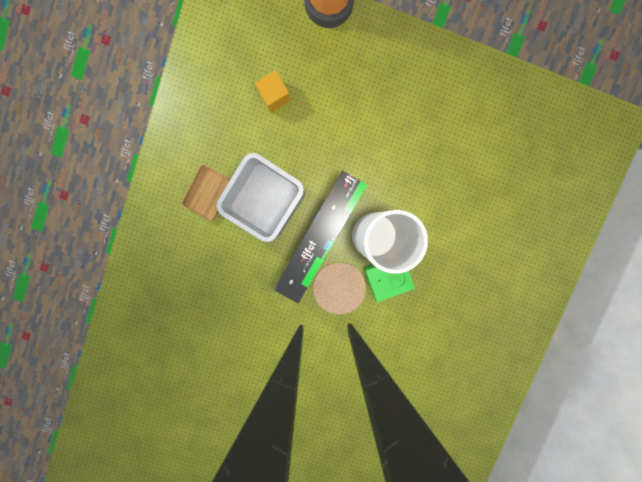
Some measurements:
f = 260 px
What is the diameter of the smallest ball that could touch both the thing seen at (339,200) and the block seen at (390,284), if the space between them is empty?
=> Roughly 8 cm
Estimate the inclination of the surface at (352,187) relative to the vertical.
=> Roughly 90 deg
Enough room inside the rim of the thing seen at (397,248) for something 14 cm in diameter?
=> No
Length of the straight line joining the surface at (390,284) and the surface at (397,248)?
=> Roughly 7 cm
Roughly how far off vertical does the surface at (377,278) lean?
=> Roughly 89 deg
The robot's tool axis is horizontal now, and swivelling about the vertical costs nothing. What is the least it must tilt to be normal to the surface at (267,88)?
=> Roughly 90 deg
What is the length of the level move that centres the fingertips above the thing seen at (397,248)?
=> Roughly 11 cm
